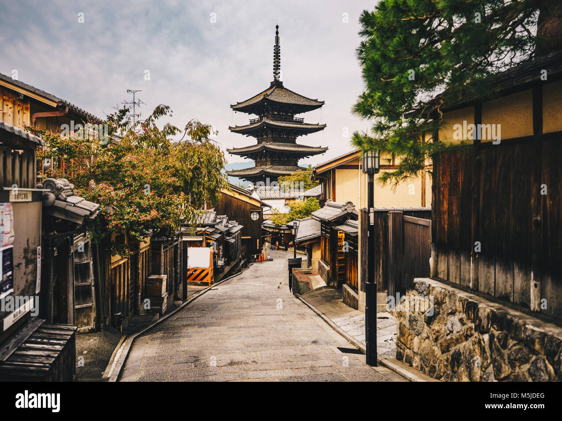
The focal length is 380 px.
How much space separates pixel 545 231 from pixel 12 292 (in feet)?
23.9

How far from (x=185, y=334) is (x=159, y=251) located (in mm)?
5397

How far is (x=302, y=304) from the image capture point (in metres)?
16.0

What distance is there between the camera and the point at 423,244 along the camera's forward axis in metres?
10.1

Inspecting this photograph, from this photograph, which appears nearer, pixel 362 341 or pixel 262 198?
pixel 362 341

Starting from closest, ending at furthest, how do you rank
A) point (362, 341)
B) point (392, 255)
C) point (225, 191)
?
point (362, 341) → point (392, 255) → point (225, 191)

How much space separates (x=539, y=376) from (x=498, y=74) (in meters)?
4.13

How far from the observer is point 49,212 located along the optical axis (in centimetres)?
646

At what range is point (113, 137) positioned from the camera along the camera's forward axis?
48.0 ft

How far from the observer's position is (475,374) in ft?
18.2

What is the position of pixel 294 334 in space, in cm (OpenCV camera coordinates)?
(37, 347, 1052)

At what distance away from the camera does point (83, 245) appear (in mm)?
9540

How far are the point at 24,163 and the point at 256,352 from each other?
5878 mm

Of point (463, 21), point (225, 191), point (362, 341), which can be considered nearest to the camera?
point (463, 21)

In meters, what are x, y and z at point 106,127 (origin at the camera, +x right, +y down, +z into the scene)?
(-5.28, -2.51, 11.38)

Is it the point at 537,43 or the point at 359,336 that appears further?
the point at 359,336

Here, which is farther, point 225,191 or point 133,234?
point 225,191

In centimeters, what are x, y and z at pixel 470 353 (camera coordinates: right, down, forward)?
(290, 219, 576)

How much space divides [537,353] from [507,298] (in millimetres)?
1226

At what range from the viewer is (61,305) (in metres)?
8.74

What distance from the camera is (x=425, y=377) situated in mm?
6800

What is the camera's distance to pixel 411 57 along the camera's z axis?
5.74 meters

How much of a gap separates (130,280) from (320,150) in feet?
139
